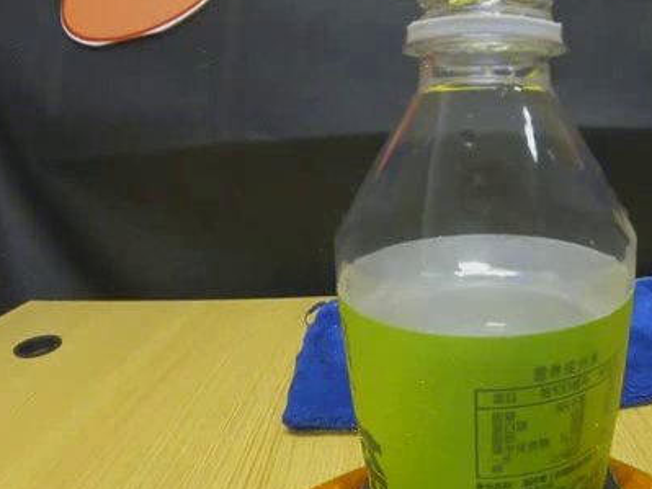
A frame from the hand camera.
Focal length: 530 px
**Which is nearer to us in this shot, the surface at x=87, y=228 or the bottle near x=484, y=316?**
the bottle near x=484, y=316

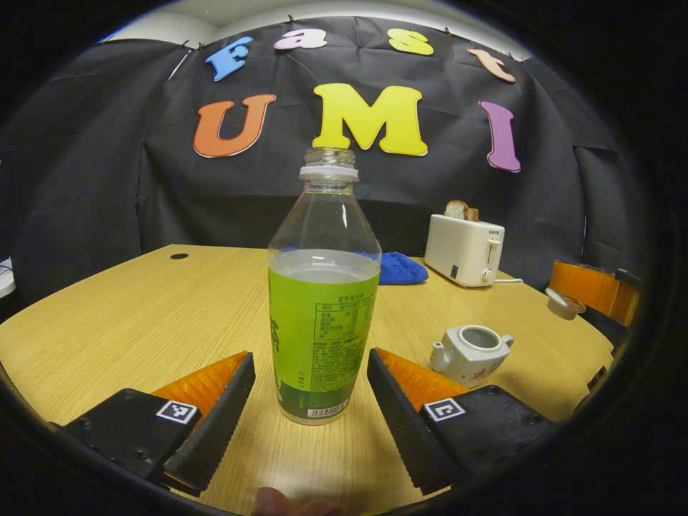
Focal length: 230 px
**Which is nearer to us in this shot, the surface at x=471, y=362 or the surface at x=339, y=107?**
the surface at x=471, y=362

